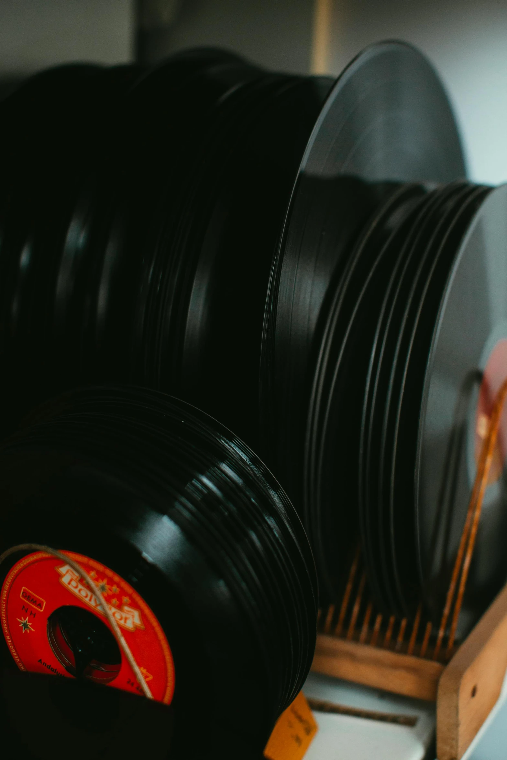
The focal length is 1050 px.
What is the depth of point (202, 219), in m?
0.627
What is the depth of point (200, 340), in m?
0.625
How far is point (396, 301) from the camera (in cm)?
63.4
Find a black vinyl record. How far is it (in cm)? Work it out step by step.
Pixel: (333, 213)
Edges: (272, 464), (409, 46)
Size in pixels = √((409 - 272)² + (464 - 46)²) = 440 px
Actual size ≈ 27.0 cm
Depth = focal length × actual size / size in pixels = 1050 × 27.0 / 440 = 64.4 cm
